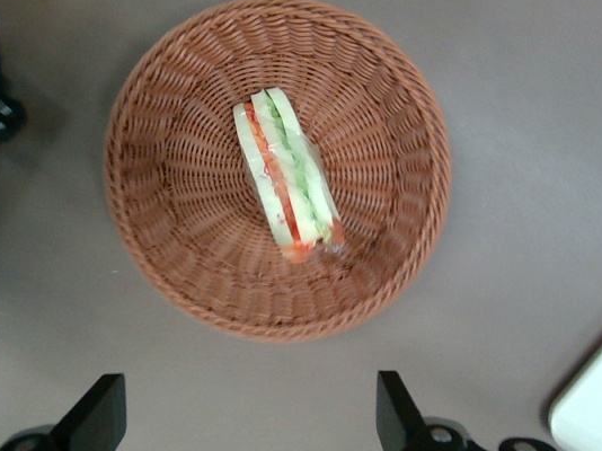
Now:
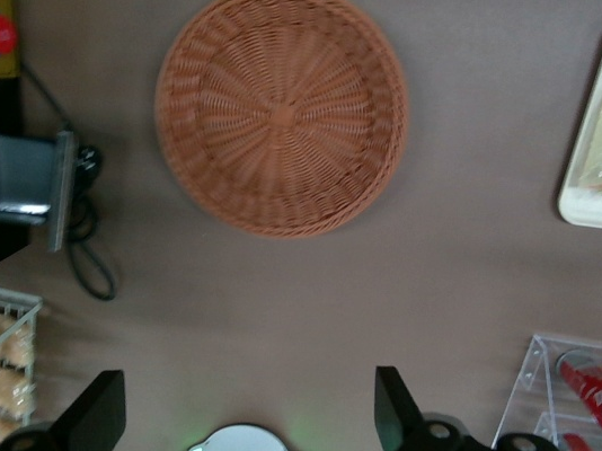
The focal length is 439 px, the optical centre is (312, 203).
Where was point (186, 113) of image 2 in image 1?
[157, 116]
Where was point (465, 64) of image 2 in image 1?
[517, 209]
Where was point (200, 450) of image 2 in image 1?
out of view
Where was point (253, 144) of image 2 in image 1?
[226, 192]
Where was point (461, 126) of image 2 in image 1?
[482, 277]
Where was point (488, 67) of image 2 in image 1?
[542, 224]
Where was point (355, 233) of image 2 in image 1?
[303, 348]
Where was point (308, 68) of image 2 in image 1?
[336, 131]
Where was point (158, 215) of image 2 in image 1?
[65, 223]
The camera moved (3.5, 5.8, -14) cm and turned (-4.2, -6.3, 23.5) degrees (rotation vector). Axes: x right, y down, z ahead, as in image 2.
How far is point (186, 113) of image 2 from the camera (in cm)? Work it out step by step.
In image 1: (157, 116)
Lens distortion: small
With the camera's turn undone = (157, 116) rotated by (4.2, 6.3, -23.5) degrees = (179, 145)
Parallax in y = 145 - 113 = 32 px
Pixels from centre = 145 - 203 = -58 px
Depth = (focal length * move down - pixels from centre * move ahead) / parallax = (439 * 5.8 - (-58) * (-14)) / 32 = (2546.2 - 812) / 32 = 1734.2 / 32 = 54.2 cm
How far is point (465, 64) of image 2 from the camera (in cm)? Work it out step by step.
In image 1: (517, 209)
Lens distortion: small
With the camera's turn undone = (517, 209) rotated by (4.2, 6.3, -23.5) degrees = (557, 79)
Parallax in x = 557 - 465 = 92 px
Pixels from centre = 557 - 312 = 245 px
Depth = (focal length * move right - pixels from centre * move ahead) / parallax = (439 * 3.5 - 245 * (-14)) / 92 = (1536.5 - (-3430)) / 92 = 4966.5 / 92 = 54.0 cm
